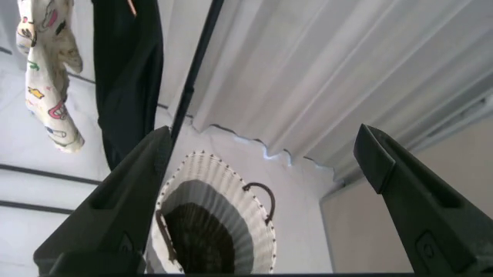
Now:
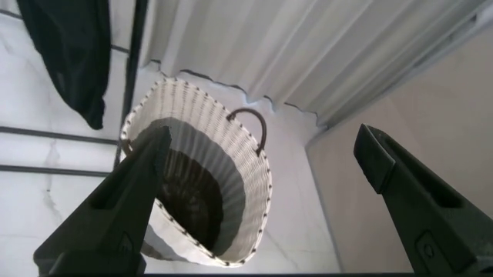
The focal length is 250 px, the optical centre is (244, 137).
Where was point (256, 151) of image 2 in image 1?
[265, 220]
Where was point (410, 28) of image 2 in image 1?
[423, 102]
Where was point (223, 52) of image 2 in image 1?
[248, 113]
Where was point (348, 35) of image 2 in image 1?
[363, 105]
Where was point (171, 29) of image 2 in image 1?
[204, 93]
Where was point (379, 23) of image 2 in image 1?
[393, 97]
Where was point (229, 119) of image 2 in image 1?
[244, 189]
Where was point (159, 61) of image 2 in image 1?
[192, 116]
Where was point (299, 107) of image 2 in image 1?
[317, 161]
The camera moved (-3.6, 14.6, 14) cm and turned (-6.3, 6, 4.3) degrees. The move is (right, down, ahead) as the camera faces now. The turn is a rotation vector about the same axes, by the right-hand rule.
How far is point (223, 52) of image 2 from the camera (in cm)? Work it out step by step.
Match in image 1: (248, 113)
Lens distortion: small
Corrected for the turn = (248, 113) rotated by (6.3, -6, -4.3) degrees = (219, 85)
Parallax in y = 85 - 52 = 33 px
Pixels from centre = 85 - 137 = -52 px
Depth = (focal length * move down - pixels from centre * move ahead) / parallax = (250 * 14.6 - (-52) * 14) / 33 = (3650 - (-728)) / 33 = 4378 / 33 = 132.7 cm
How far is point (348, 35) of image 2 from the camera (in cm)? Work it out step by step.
Match in image 1: (363, 105)
Lens distortion: small
Corrected for the turn = (363, 105) rotated by (6.3, -6, -4.3) degrees = (331, 71)
Parallax in y = 71 - 35 = 36 px
Pixels from centre = 71 - 137 = -66 px
Depth = (focal length * move down - pixels from centre * move ahead) / parallax = (250 * 14.6 - (-66) * 14) / 36 = (3650 - (-924)) / 36 = 4574 / 36 = 127.1 cm
